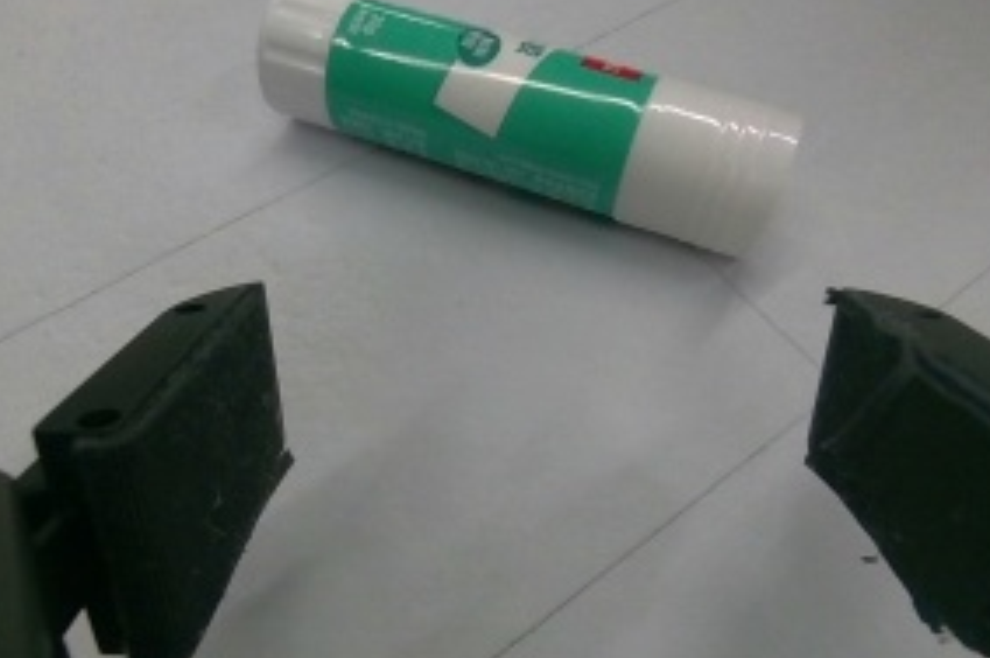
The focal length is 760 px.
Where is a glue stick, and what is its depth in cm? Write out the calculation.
Location: (624, 141)
Edge pixels: (262, 26), (779, 191)
Size in pixels = √((779 − 262)² + (191 − 26)²) = 543 px
True size ≈ 9.6 cm
Depth = focal length × true size / size in pixels = 760 × 9.6 / 543 = 13.4 cm
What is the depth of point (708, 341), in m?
0.13
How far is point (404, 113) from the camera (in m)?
0.14
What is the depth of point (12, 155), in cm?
14.8
